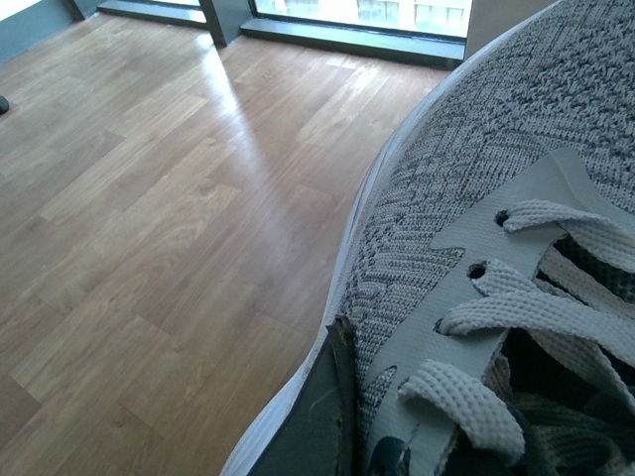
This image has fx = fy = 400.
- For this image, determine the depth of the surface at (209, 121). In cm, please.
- Approximately 127.1 cm.
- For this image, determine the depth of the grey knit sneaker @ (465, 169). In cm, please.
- Approximately 9.7 cm.
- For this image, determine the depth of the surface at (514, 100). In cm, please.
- Approximately 10.4 cm.
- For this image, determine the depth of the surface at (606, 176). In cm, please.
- Approximately 8.3 cm.
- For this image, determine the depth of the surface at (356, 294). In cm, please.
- Approximately 9.4 cm.
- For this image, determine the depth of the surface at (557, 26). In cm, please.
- Approximately 11.4 cm.
